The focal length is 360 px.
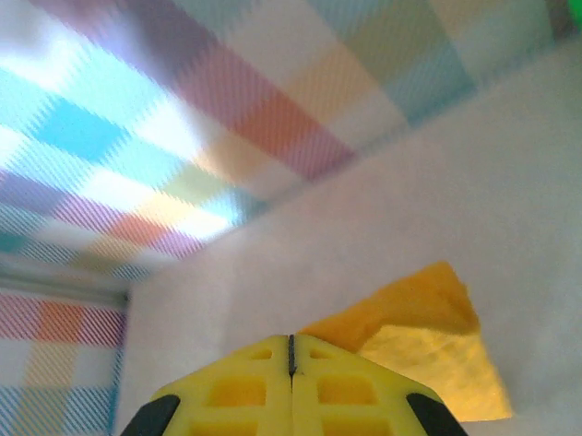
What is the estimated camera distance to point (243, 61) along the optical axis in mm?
391

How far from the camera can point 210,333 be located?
0.617m

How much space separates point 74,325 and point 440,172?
0.813 m

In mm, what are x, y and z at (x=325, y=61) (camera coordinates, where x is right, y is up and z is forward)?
(38, 175, 404)

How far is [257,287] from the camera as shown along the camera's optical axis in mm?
578

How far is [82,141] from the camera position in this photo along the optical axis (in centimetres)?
45.9

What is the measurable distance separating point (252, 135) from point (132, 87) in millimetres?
157

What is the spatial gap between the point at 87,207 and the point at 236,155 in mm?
272

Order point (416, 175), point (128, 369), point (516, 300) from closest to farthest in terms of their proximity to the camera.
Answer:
point (516, 300) → point (416, 175) → point (128, 369)

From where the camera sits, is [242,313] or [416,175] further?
[242,313]

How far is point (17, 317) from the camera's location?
0.723 meters

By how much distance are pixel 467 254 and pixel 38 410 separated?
2.663 ft

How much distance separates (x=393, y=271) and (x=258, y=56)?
0.948ft

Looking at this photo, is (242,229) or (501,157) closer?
(501,157)

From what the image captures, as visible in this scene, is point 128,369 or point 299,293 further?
point 128,369

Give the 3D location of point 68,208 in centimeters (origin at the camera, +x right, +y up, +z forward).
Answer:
(-36.0, 1.5, 57.7)

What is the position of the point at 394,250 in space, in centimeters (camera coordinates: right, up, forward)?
(12.6, -3.9, 44.3)

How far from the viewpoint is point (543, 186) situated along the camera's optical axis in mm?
360

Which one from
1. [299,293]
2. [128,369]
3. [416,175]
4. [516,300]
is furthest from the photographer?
[128,369]

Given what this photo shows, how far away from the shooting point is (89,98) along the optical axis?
407 mm

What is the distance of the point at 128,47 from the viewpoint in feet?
1.185

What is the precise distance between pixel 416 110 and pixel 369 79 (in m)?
0.090

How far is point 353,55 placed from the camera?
401mm
